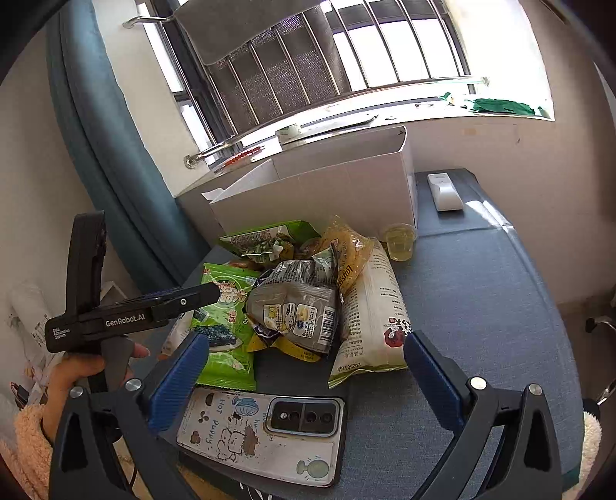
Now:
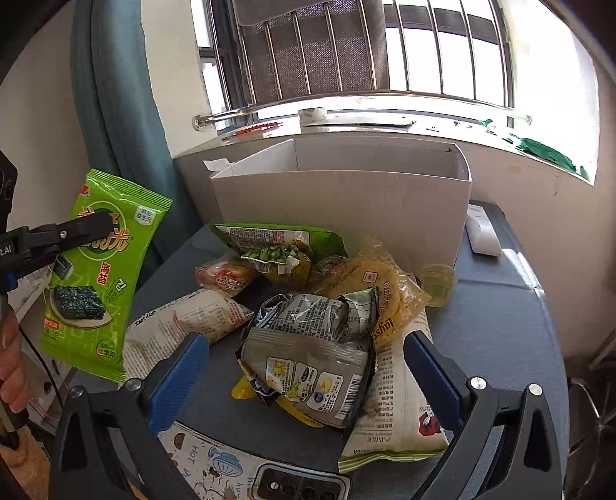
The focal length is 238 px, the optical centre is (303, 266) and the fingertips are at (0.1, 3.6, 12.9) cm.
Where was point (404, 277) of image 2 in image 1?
[355, 235]
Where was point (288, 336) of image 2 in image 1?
[274, 287]
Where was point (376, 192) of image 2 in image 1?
[332, 181]
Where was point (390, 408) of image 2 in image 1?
[358, 327]
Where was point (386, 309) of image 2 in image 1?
[345, 260]
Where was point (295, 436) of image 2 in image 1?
[297, 373]
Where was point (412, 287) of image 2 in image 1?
[362, 240]
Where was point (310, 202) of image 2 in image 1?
[285, 203]
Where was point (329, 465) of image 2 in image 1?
[324, 389]
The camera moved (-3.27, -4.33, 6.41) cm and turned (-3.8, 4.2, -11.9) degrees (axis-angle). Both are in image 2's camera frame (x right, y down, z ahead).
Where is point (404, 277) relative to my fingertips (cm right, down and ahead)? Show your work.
Match in image 1: (355, 235)
Lens distortion: small
Without the rotation = (355, 235) rotated by (3.8, -4.2, 11.9) degrees = (344, 229)
Parallax in x = 344 - 404 = -60 px
Pixels from centre = 344 - 303 = 41 px
Depth = (focal length × move right - pixels from centre × move ahead) / parallax = (238 × (-3.27) - 41 × 6.41) / (-60) = (-778.26 - 262.81) / (-60) = -1041.07 / (-60) = 17.4 cm
Right of the camera ≈ 7.8 cm
Down from the camera ≈ 0.9 cm
From the fingertips = (right, down, depth) - fingertips = (7.8, 0.9, 17.4) - (0.1, 3.6, 12.9) = (7.7, -2.7, 4.5) cm
Would the fingertips close on that exact spot? no
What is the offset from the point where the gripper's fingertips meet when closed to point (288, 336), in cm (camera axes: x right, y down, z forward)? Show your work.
Match in image 1: (274, 287)
Lens distortion: small
Without the rotation = (274, 287) rotated by (3.8, -4.2, 11.9) degrees = (254, 263)
Parallax in y = 263 - 336 = -73 px
Pixels from centre = 263 - 266 = -3 px
Depth = (focal length × move down - pixels from centre × move ahead) / parallax = (238 × (-4.33) - (-3) × 6.41) / (-73) = (-1030.54 - (-19.23)) / (-73) = -1011.31 / (-73) = 13.9 cm
Right of the camera = (x - centre x) × depth / focal length = (288 - 303) × 13.9 / 238 = -0.9 cm
Down from the camera = (y - centre y) × depth / focal length = (336 - 266) × 13.9 / 238 = 4.1 cm
From the fingertips = (right, down, depth) - fingertips = (-0.9, 4.1, 13.9) - (0.1, 3.6, 12.9) = (-1.0, 0.5, 1.0) cm
Would the fingertips close on that exact spot? maybe
